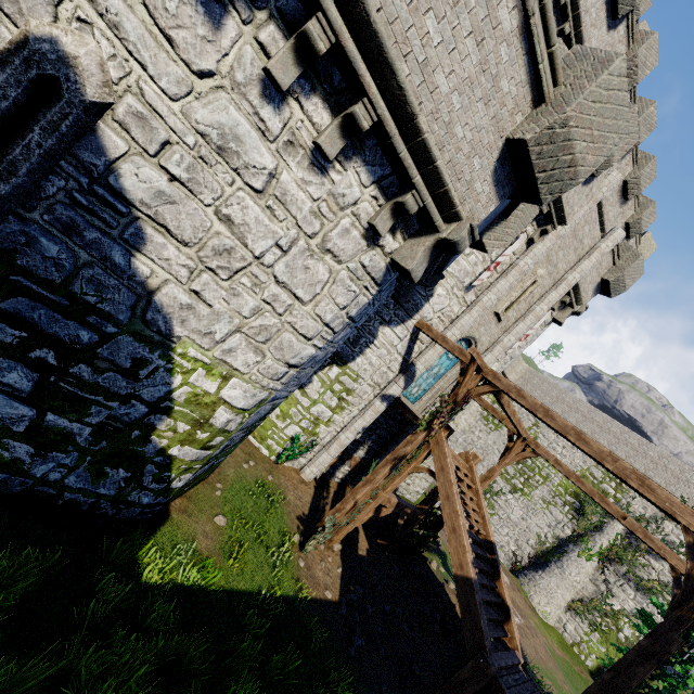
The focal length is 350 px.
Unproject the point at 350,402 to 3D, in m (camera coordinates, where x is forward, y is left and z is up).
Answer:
(13.75, -0.15, -2.21)

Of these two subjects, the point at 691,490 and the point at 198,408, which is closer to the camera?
the point at 198,408

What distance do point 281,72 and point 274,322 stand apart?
349 cm

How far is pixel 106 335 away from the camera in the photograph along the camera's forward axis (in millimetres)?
5020

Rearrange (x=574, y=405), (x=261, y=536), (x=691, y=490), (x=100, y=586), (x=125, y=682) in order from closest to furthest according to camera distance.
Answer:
1. (x=125, y=682)
2. (x=100, y=586)
3. (x=261, y=536)
4. (x=691, y=490)
5. (x=574, y=405)

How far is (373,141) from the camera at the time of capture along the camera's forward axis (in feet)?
17.5

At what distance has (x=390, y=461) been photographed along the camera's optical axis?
34.8 ft

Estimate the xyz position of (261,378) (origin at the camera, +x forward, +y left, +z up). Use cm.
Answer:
(653, 160, -60)

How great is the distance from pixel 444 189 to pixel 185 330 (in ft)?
15.5

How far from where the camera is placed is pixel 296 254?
18.5 ft

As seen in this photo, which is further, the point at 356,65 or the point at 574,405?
the point at 574,405

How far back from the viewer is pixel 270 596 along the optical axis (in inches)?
318

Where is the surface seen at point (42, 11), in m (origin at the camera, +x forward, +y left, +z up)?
(3.38, 2.97, 3.27)

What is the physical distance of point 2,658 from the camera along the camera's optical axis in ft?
13.5

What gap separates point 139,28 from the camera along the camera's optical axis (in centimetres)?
371

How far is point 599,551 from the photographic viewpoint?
2712 centimetres

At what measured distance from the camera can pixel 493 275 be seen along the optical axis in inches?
543

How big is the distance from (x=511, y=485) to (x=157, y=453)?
35.4 metres

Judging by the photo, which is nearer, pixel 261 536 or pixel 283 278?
pixel 283 278

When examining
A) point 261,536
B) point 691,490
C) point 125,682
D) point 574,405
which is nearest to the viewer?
point 125,682

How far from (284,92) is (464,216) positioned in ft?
11.2

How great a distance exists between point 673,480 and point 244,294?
119ft

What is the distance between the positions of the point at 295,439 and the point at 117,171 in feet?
34.2
